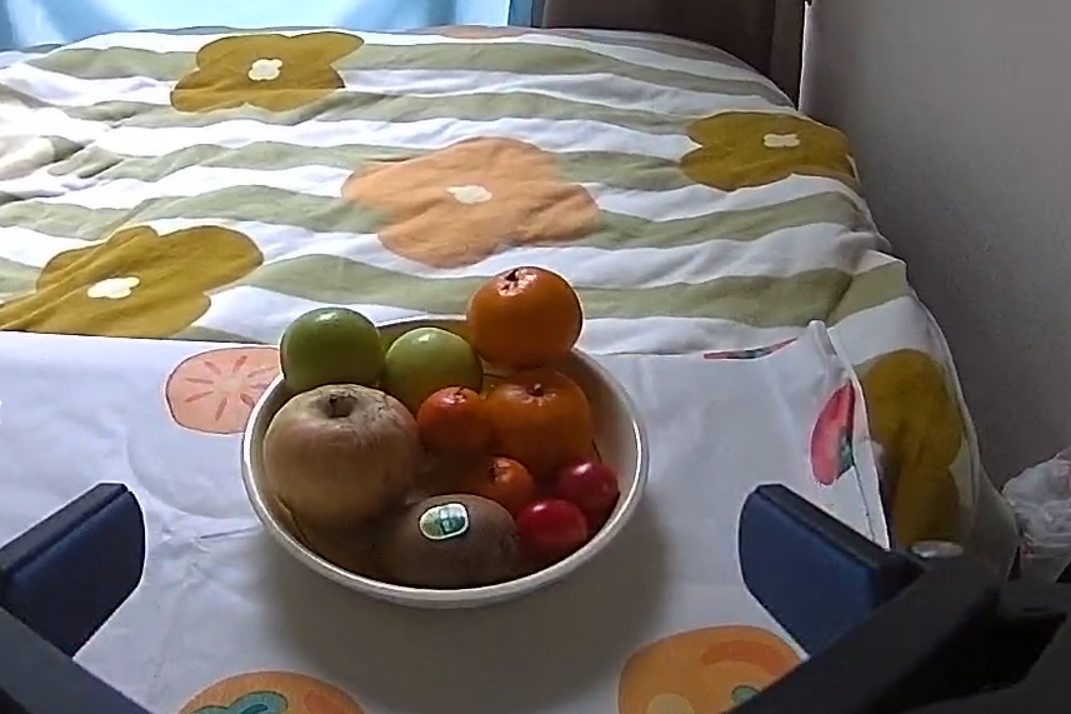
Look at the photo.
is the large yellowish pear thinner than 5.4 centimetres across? no
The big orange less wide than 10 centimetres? yes
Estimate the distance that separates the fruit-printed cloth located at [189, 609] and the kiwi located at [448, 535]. Somewhere around 12.8 centimetres.
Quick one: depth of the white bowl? Looks like 43.7 centimetres.
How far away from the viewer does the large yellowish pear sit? Roughly 40.4 centimetres from the viewpoint.
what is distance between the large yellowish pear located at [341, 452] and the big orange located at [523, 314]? I'd say 12.2 centimetres.
